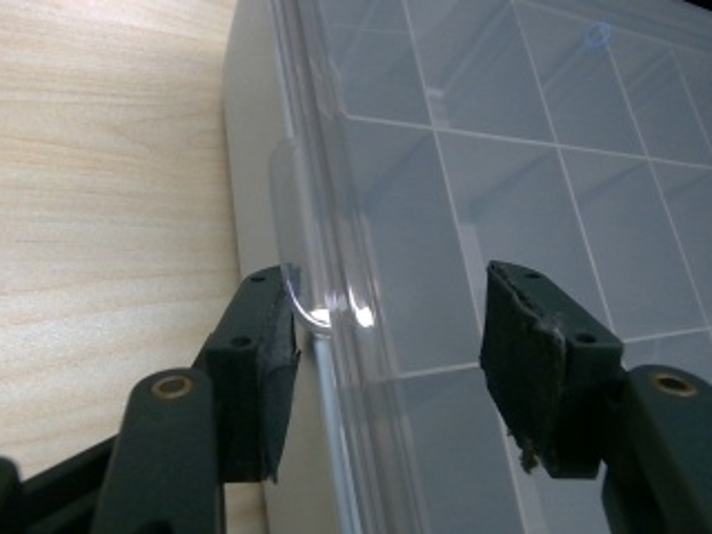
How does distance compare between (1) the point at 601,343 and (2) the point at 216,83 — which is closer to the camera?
(1) the point at 601,343

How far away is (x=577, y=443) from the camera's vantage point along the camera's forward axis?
2.96 inches

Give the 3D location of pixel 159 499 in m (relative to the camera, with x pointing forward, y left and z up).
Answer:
(0.048, 0.020, -0.023)

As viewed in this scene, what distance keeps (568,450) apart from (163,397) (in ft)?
0.200

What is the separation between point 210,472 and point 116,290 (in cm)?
12.7

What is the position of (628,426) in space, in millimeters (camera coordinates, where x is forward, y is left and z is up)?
(65, -37, -21)

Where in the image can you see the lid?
[548, 167]

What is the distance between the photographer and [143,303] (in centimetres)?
16.2

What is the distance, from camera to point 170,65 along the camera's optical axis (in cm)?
19.3

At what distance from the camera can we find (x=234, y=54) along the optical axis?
170 millimetres

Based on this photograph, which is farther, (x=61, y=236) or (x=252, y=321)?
(x=61, y=236)

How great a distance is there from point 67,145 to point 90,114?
15 millimetres

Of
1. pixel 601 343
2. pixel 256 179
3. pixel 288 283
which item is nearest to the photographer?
pixel 601 343

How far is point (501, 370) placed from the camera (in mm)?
92

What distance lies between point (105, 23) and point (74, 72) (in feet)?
0.088

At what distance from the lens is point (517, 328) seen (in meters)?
0.085

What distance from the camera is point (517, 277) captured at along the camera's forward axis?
9.3cm

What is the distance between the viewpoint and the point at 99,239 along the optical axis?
0.162m
